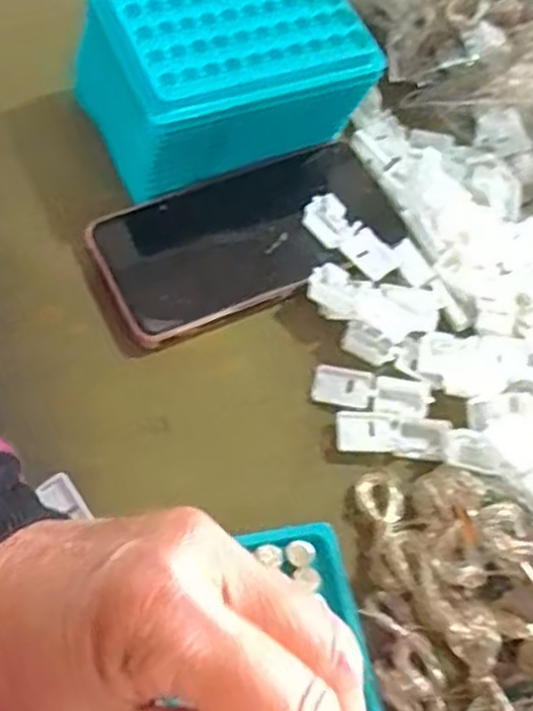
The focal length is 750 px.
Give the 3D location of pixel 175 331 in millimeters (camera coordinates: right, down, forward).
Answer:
(-46, -12, 373)

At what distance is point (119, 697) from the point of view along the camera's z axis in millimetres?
182

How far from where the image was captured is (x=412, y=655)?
0.327m

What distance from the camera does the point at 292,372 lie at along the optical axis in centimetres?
38.8

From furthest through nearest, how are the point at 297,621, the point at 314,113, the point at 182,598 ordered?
1. the point at 314,113
2. the point at 297,621
3. the point at 182,598

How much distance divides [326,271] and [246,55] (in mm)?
114

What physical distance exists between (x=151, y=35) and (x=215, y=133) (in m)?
0.056

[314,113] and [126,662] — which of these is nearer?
[126,662]

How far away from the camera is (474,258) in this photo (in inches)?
15.92

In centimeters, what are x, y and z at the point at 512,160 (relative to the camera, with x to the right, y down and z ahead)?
(13.3, -10.7, 43.5)

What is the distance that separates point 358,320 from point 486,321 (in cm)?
6.4

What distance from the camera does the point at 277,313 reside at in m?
0.400

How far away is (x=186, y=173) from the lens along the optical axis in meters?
0.394

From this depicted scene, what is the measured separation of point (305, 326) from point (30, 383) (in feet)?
0.474

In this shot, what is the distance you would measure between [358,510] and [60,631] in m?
0.204

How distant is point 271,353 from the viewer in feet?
1.280

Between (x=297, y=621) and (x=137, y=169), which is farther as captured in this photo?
(x=137, y=169)

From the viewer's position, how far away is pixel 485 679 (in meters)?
0.318

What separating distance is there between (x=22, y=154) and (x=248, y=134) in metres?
0.133

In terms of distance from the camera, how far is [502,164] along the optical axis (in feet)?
1.394

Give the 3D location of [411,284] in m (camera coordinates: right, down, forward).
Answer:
(0.074, -0.037, 0.405)

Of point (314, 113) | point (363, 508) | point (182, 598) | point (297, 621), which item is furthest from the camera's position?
point (314, 113)
